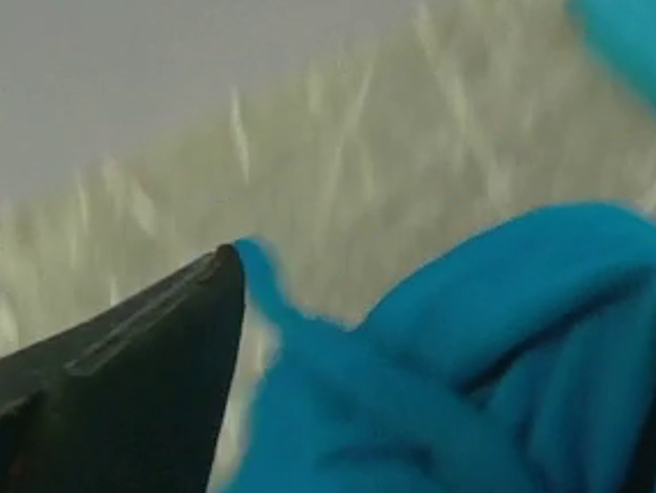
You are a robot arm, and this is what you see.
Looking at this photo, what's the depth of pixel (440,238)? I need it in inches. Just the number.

22.9

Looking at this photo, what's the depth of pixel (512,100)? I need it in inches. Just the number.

24.9

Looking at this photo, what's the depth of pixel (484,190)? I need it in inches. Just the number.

23.5

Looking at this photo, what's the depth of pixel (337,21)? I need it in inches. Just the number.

24.3

